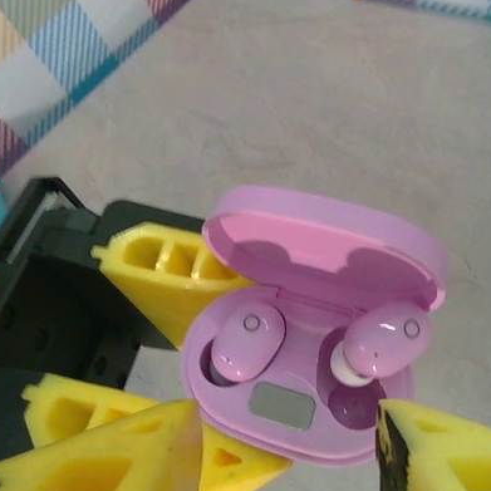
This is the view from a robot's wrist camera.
**Question:** Work out how much the end effector should move sideways and vertically to point at the leaning earbud @ (384, 340). In inches, please.
**Answer:** 0.9 in to the right, then 0.1 in up.

**Question:** Work out how far the gripper fingertips are from the seated earbud @ (249, 340). In inches, please.
**Answer:** 1.2 in.

**Question:** Relative to my fingertips, how far to the side is the pink charging case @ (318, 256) (inches)?
**Answer:** 0.3 in to the right.

**Question:** Would a 0.4 in advance of the TCP along its approach vector fall short of the leaning earbud @ (384, 340)? Return a boolean.
**Answer:** True

